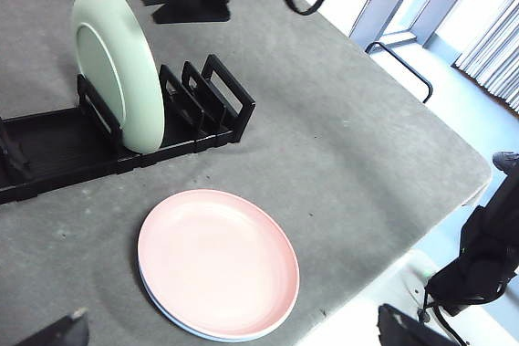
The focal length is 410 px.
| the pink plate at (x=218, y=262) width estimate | 20 centimetres |
